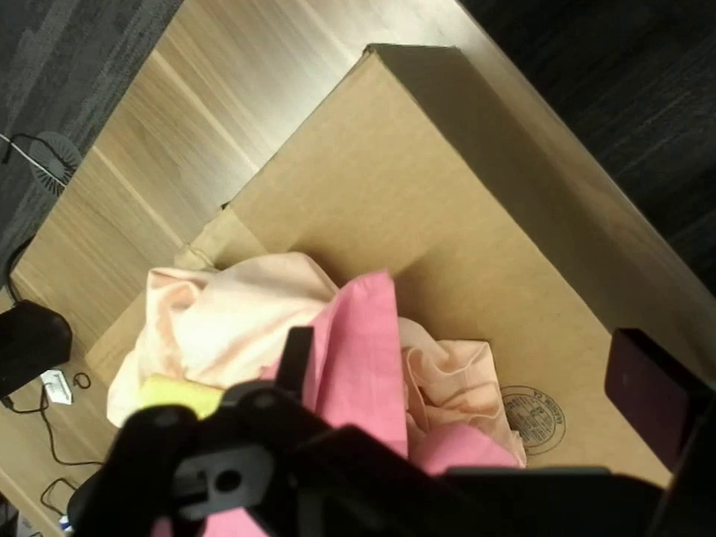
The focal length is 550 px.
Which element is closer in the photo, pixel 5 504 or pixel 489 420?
pixel 489 420

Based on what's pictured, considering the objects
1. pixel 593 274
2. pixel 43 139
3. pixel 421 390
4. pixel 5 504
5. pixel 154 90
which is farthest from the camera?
pixel 5 504

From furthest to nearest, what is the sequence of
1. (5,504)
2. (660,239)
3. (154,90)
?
(5,504)
(154,90)
(660,239)

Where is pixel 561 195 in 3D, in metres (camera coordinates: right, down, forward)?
(0.177, -0.063, 0.476)

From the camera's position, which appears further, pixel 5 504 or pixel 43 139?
pixel 5 504

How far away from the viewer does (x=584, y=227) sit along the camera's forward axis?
454 mm

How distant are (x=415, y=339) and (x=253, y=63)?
41.6 centimetres

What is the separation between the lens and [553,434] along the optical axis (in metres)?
0.338

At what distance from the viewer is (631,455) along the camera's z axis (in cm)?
32.5

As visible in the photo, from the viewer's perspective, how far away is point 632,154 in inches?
45.97

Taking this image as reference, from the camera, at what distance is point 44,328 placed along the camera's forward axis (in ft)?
2.775

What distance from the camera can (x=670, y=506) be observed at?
3.04 inches

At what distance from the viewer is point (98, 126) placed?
1.679 metres

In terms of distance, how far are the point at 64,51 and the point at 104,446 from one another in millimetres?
1259

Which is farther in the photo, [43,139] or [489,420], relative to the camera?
[43,139]

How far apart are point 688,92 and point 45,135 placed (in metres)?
1.808

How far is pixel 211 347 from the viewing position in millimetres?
306

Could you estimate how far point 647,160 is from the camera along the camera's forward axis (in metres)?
1.161

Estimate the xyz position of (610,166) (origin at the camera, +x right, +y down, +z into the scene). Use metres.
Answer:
(0.550, -0.222, 1.191)

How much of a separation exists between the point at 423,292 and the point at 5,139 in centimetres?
199.3

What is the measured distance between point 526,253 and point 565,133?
277mm

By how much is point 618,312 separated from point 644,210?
3.220 ft

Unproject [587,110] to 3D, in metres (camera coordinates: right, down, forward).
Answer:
(0.491, -0.338, 1.172)
